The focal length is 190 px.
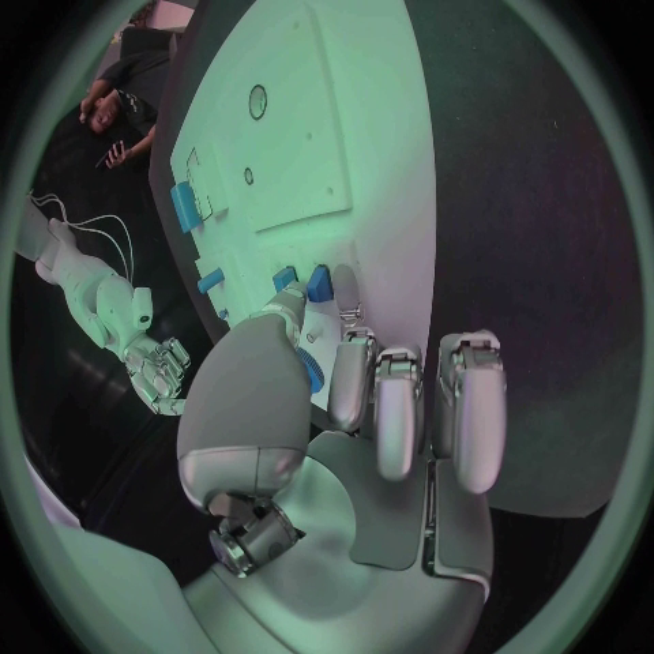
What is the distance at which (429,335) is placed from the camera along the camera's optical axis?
12.3cm

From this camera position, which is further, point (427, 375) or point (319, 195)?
point (427, 375)

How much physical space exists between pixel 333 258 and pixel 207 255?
261 mm

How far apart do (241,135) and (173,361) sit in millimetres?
305

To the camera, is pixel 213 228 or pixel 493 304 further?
pixel 213 228

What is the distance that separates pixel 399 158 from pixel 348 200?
0.121 feet

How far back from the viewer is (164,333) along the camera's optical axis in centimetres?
74.0

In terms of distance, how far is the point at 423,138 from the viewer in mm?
68

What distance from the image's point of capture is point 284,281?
148mm

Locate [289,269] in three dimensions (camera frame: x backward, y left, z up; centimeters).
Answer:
(-15.2, 3.5, 4.0)

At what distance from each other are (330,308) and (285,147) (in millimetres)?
108

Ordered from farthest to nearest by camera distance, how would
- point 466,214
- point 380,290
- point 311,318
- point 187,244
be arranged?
point 187,244, point 311,318, point 380,290, point 466,214

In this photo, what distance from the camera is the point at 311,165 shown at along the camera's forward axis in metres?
0.100

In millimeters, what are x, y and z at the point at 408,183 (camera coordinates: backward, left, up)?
(-84, -42, 63)

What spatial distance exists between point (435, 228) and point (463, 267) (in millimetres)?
25

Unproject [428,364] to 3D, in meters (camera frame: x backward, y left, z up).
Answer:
(-0.135, -0.078, -0.023)

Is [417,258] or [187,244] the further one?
[187,244]

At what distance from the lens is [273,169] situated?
115 millimetres

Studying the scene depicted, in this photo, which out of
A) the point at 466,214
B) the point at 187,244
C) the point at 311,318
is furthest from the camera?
the point at 187,244

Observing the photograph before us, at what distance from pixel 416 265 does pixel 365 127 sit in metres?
0.072

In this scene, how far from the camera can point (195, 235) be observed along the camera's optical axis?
26.5cm

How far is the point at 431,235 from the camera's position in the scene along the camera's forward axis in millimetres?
91

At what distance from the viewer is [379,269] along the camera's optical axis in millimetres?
120
